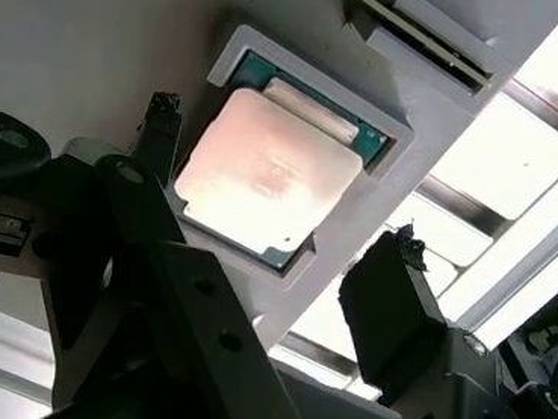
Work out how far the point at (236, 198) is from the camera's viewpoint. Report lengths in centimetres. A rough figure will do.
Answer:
17 cm
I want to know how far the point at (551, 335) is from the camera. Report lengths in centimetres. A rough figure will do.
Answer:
131 cm
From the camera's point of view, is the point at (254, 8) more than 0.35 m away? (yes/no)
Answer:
no
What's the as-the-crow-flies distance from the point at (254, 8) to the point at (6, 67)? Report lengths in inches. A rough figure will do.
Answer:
3 in
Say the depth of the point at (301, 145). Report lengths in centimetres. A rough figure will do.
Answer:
16 cm
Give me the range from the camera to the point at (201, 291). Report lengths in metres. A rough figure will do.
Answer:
0.09 m
